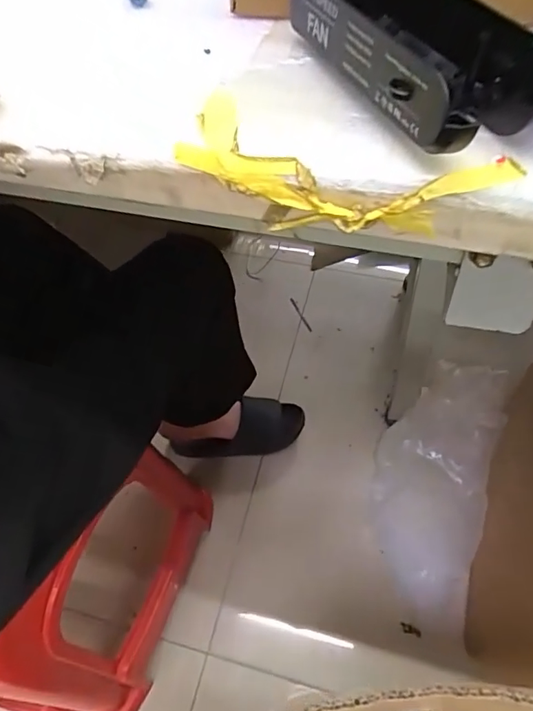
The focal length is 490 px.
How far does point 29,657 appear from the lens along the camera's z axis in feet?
1.53

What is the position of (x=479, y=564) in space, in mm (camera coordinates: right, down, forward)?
(296, 289, 688)

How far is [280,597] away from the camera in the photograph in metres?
0.78

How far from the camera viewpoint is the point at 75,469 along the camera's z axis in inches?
14.51

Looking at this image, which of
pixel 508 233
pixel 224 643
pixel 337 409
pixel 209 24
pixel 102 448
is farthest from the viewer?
pixel 337 409

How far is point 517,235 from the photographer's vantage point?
0.16 m

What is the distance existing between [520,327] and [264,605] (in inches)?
26.81

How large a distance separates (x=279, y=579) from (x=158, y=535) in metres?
0.21

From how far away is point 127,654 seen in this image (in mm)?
638

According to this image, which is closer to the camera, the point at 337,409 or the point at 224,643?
the point at 224,643

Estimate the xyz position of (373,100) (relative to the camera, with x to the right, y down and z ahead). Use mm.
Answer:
(37, -88, 164)

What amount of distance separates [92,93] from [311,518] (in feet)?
2.28

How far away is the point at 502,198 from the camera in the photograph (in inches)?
6.06

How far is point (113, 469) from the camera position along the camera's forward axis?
374 mm

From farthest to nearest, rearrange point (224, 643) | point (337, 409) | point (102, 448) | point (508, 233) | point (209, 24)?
point (337, 409) > point (224, 643) > point (102, 448) > point (209, 24) > point (508, 233)

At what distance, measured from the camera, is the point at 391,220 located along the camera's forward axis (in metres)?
0.17

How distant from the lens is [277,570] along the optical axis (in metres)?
0.81

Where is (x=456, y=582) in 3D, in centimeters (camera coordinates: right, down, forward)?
(27.1, 32.3, 70.7)

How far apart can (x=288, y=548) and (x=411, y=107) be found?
2.560ft

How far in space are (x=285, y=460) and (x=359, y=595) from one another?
0.800 feet

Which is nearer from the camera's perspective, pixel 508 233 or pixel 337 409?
pixel 508 233

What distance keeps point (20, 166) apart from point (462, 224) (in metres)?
0.17

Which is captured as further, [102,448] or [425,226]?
[102,448]
